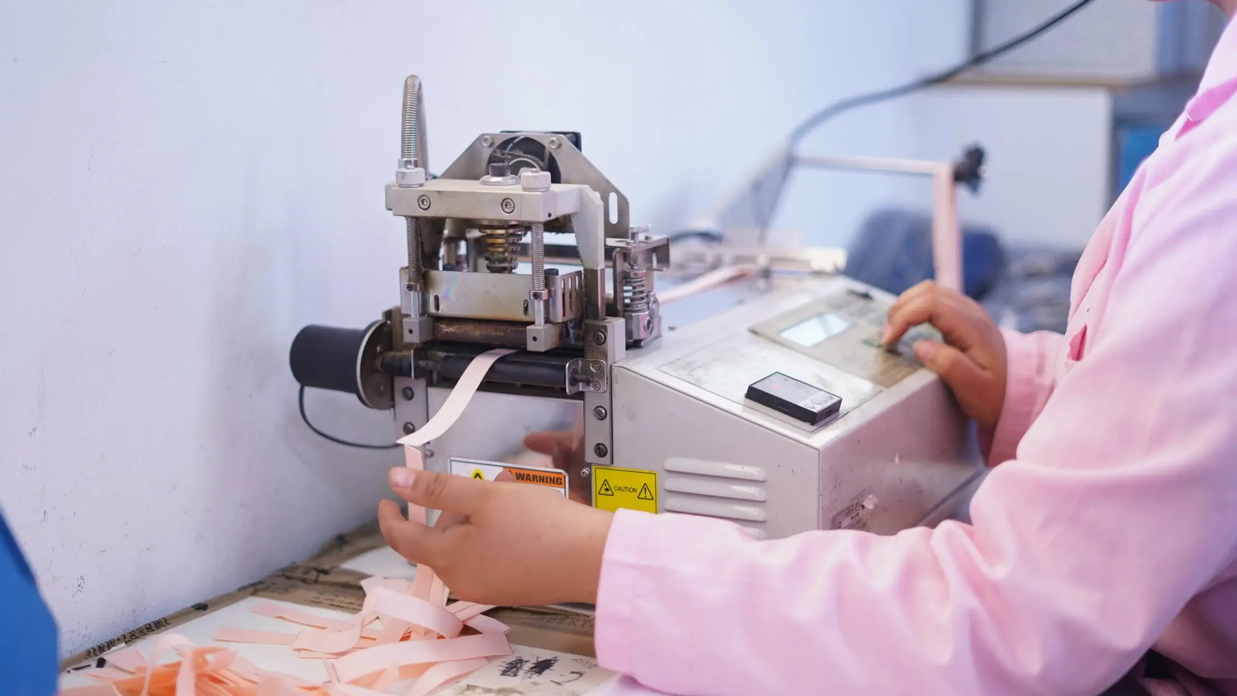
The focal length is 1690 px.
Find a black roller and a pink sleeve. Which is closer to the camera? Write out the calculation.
Black roller: pixel (511, 369), depth: about 123.1 cm
Pink sleeve: pixel (1022, 389), depth: about 143.6 cm
Depths: 123.1 < 143.6
Answer: black roller
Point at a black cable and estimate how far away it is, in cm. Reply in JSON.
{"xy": [332, 437], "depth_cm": 143.1}
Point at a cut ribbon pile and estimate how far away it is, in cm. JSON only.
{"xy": [343, 648], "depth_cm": 121.0}
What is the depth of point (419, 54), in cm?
147.8
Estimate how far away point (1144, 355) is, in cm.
100.7
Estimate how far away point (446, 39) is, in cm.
150.5
